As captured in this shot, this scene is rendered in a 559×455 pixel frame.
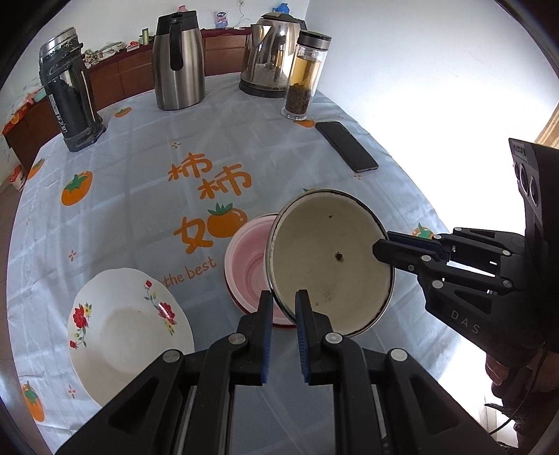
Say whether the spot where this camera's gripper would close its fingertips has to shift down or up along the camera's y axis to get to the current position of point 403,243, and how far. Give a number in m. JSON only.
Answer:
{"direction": "up", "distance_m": 0.033}

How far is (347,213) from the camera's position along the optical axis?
0.17 meters

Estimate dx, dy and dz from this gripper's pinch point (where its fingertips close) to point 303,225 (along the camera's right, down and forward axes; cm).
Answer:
(1.9, -4.7, 4.9)

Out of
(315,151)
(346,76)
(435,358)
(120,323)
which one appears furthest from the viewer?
(346,76)

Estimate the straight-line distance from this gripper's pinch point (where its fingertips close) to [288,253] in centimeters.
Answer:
5.5

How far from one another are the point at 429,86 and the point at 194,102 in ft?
4.61

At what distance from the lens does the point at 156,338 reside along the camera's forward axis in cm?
19.6

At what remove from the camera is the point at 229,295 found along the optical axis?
0.826ft

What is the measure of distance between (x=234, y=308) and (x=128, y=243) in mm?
182

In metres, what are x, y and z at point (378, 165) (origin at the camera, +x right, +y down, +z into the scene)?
(0.210, -0.165, 0.414)

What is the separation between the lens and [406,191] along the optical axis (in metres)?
0.40

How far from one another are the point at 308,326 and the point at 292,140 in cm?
39.8

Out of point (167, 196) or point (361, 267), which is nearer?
point (361, 267)

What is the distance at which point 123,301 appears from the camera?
200 mm

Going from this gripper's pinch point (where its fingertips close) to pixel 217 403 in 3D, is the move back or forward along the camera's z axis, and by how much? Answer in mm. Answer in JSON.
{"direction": "back", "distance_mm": 84}

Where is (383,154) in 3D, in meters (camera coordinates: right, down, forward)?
(0.247, -0.211, 0.451)

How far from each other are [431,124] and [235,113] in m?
1.29

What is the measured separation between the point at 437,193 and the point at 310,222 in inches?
55.36

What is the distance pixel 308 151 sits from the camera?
0.40 meters

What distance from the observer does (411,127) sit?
113.5 centimetres

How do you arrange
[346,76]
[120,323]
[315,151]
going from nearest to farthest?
[120,323] < [315,151] < [346,76]

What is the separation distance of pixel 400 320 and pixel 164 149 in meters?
0.51

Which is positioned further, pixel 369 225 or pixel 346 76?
pixel 346 76

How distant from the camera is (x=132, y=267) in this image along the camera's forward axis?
0.24 m

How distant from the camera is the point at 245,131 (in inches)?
15.56

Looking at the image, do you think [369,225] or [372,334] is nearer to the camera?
[369,225]

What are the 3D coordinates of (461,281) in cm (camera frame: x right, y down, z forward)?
(10.7, 2.4, 9.3)
